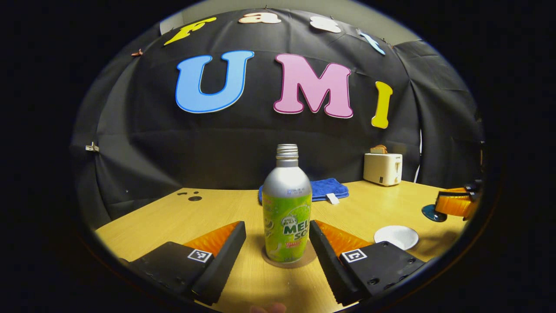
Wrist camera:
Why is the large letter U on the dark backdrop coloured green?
The large letter U is actually blue, not green.
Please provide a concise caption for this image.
Gripper jaws around a green bottle
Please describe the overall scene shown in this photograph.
A green and silver bottle stands on a light wooden table between the two jaws of a gripper. Behind it are a blue cloth, a white toaster-like object and a small white dish. Colourful letters are attached to a black backdrop at the rear.
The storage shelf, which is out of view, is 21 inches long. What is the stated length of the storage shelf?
21 inches
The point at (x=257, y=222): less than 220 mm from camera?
No.
